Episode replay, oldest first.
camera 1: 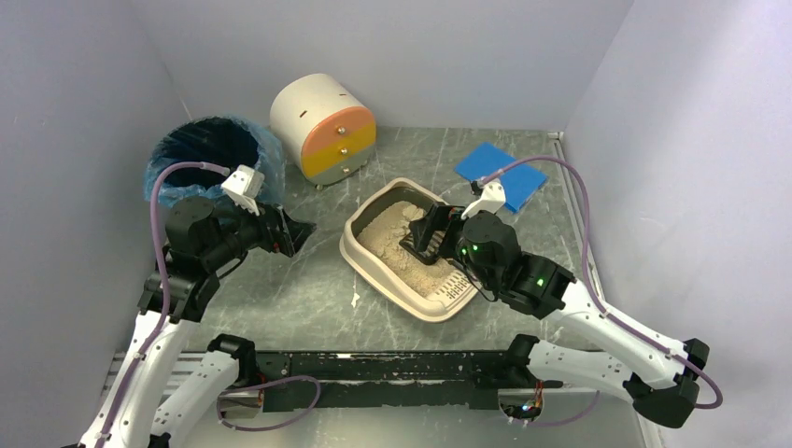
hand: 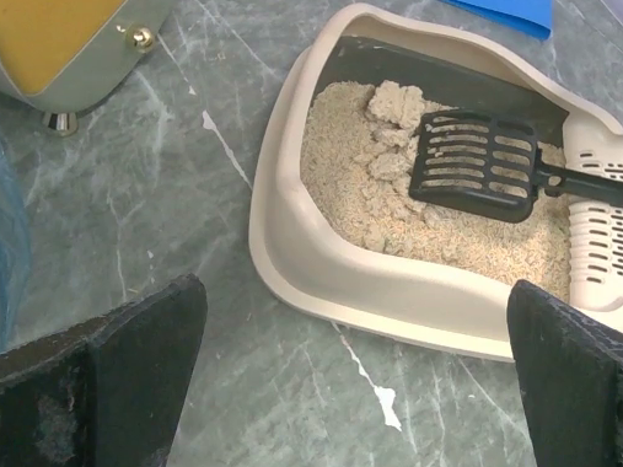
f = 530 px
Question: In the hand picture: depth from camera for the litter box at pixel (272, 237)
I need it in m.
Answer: 0.396 m.

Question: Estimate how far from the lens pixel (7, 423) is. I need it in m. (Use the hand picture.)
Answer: 0.075 m.

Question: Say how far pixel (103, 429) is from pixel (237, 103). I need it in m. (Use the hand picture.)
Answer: 0.444 m.

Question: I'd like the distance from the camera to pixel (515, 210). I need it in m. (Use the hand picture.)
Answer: 0.439 m.

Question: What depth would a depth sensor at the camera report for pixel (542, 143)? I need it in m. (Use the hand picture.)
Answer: 0.552 m.

